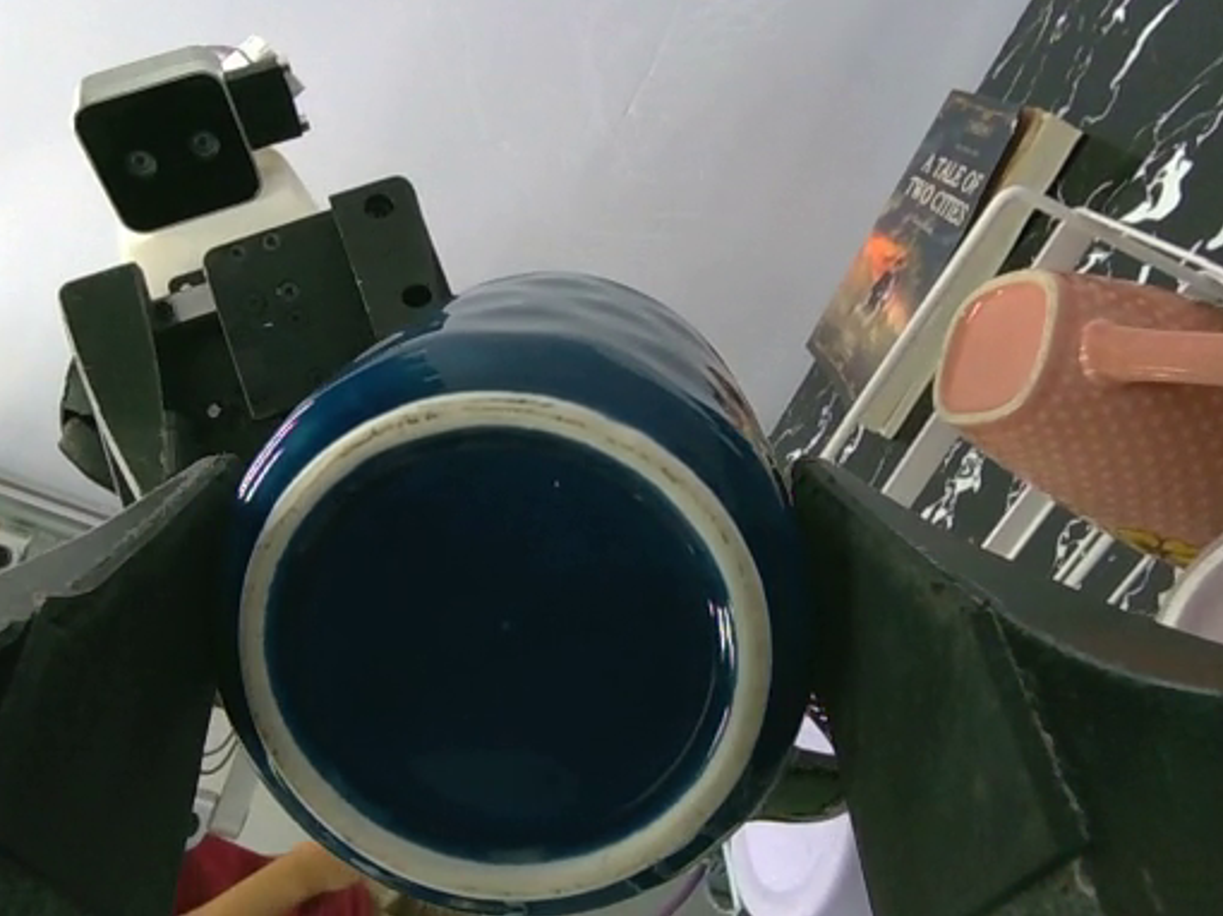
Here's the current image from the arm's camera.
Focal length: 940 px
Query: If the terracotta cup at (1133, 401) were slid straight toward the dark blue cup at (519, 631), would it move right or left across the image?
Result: left
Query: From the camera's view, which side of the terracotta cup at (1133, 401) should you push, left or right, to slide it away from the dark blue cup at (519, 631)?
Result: left
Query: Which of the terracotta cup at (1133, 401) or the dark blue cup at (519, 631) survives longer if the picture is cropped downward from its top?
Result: the dark blue cup
